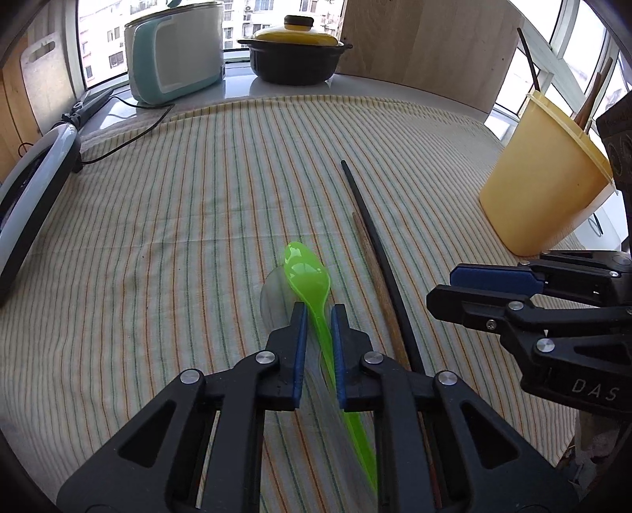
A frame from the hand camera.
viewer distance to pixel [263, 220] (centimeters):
16
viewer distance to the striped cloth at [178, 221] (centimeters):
15
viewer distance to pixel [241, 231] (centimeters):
15
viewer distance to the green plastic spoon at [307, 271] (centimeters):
12
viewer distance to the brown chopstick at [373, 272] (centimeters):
15
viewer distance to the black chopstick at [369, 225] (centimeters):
17
